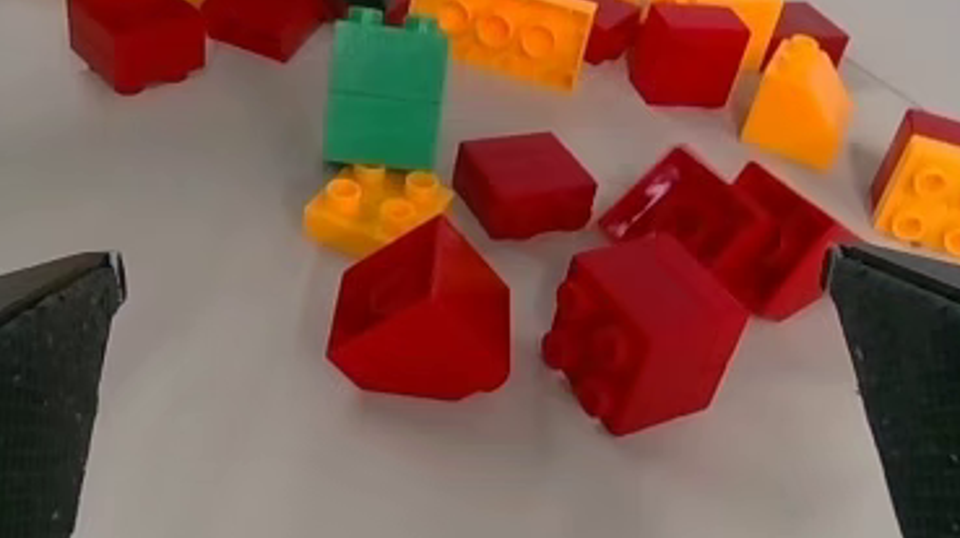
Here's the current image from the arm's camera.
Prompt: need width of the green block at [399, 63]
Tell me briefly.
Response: 0.019 meters or so.

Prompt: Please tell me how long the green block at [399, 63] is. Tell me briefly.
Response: around 0.031 meters

